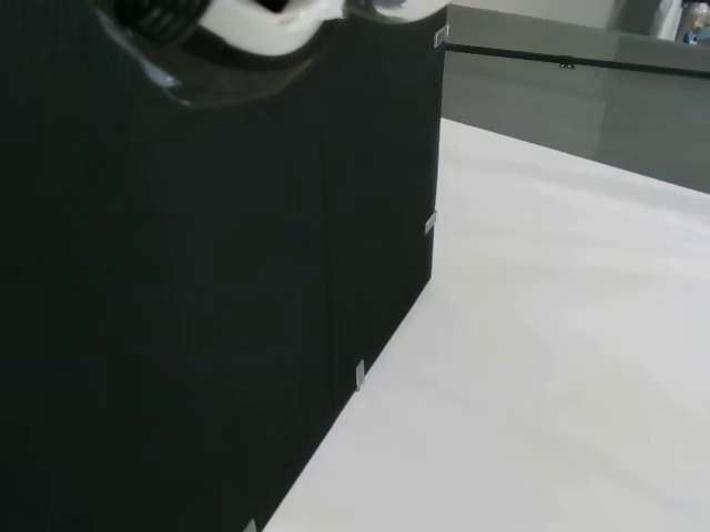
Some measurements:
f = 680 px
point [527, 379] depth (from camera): 94 centimeters
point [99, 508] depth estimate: 49 centimeters
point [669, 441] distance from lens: 87 centimeters
